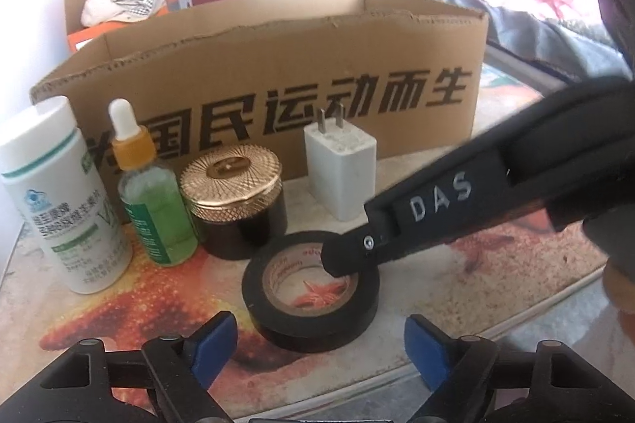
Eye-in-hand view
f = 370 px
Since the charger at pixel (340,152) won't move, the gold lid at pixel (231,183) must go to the right in the image to meet it.
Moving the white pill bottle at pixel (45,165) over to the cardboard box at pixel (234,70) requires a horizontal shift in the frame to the right.
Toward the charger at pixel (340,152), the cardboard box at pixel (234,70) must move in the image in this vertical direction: down.
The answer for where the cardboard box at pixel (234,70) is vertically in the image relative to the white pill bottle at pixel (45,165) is up.
